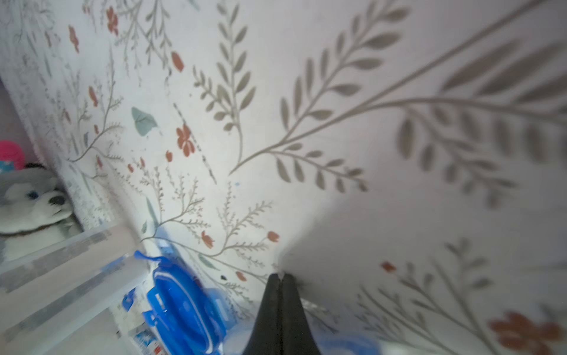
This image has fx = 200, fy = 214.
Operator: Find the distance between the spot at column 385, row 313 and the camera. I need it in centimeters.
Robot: 7.3 cm.
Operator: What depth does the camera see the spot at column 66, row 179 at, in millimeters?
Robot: 346 mm.
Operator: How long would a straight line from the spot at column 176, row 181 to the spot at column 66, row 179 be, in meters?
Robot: 0.376 m.
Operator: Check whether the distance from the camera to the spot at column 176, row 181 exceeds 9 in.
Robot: No.
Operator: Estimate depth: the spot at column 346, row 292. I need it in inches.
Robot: 3.1 in.
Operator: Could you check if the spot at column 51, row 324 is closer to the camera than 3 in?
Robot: No.
